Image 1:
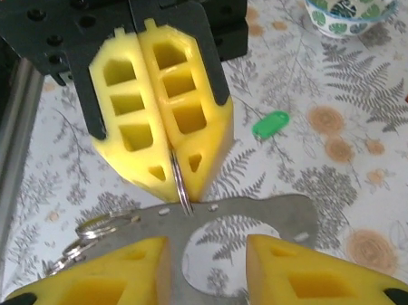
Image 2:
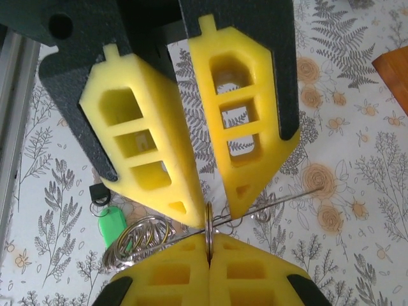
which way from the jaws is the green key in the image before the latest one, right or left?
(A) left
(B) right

B

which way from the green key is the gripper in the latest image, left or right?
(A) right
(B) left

A

